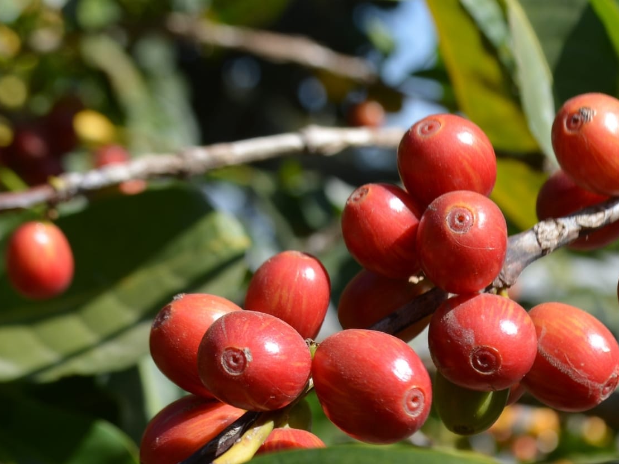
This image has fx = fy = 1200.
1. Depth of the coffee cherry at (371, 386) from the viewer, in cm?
12.4 cm or so.
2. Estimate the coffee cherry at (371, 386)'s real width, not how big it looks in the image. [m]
Somewhere near 0.014 m.
